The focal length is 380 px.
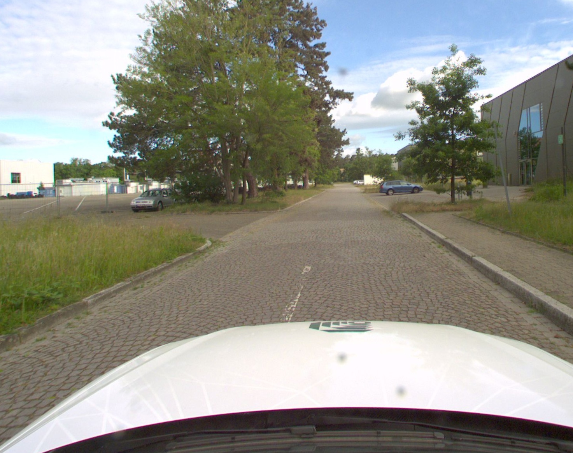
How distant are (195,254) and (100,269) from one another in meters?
2.85

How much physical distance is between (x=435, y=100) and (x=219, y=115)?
12.2m

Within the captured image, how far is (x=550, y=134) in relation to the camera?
28543 millimetres

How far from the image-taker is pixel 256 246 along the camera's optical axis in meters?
9.85

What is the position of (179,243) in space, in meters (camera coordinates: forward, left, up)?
(10.08, 2.64, -0.38)

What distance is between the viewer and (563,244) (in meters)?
6.59

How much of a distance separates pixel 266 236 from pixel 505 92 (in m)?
37.0

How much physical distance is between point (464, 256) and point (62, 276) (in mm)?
6943

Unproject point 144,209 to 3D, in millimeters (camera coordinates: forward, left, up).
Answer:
(25225, 8784, 1202)

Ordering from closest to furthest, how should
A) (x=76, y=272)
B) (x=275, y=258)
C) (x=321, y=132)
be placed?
(x=76, y=272) < (x=275, y=258) < (x=321, y=132)

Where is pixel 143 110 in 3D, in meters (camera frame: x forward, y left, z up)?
(28.42, 10.34, 8.49)

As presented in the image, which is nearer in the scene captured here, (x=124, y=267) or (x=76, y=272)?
(x=76, y=272)

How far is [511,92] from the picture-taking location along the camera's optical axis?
3493cm

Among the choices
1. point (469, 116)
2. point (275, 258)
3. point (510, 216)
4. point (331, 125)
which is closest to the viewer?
point (275, 258)

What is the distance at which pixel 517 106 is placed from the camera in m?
33.7

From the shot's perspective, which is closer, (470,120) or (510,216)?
(510,216)

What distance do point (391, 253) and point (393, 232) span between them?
3.06m

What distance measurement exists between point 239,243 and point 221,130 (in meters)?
12.3

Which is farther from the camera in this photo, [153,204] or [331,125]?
[331,125]

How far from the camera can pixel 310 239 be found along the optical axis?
10198 millimetres

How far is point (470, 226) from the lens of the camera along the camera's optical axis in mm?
10352

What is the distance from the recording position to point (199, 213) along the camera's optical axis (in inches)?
867

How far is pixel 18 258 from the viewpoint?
6.22 meters
